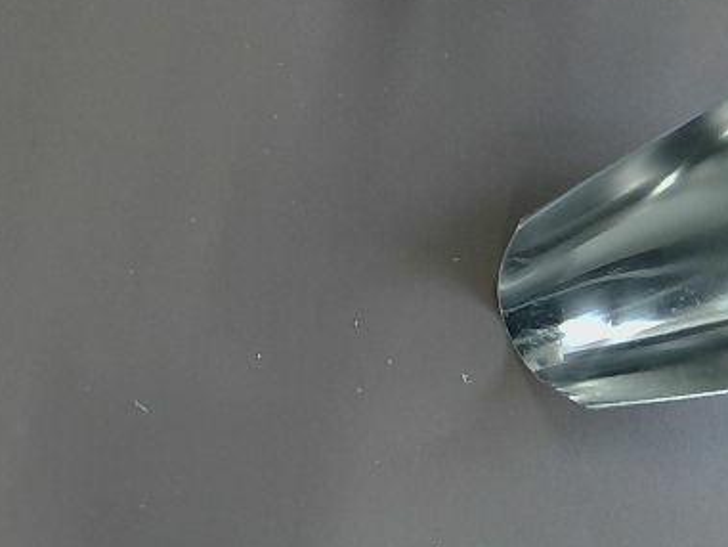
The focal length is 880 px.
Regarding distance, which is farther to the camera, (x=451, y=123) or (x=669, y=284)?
(x=451, y=123)

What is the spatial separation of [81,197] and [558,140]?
180 millimetres

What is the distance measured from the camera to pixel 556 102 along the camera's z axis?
33.5 cm

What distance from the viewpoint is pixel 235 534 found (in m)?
0.317

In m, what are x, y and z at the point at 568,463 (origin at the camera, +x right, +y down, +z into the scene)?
(0.073, 0.068, 0.321)

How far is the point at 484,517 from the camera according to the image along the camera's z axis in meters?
0.319

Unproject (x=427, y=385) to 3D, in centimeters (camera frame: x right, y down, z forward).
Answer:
(2.3, 4.1, 32.3)

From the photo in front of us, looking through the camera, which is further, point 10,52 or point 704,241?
point 10,52

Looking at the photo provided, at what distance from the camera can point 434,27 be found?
0.338m

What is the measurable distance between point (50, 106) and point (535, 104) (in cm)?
18.4

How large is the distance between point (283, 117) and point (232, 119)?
2.0 centimetres

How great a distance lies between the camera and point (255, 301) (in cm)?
32.6

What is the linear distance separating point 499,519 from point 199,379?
0.119m

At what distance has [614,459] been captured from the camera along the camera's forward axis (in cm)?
32.2

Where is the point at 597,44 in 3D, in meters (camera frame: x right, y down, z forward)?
(0.088, -0.086, 0.338)

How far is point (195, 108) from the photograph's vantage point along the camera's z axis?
1.092 feet

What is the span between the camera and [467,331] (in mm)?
326

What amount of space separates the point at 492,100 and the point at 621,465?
14.2cm

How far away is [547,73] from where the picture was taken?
336 millimetres

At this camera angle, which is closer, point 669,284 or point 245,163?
point 669,284

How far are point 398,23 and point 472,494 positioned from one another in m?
0.177
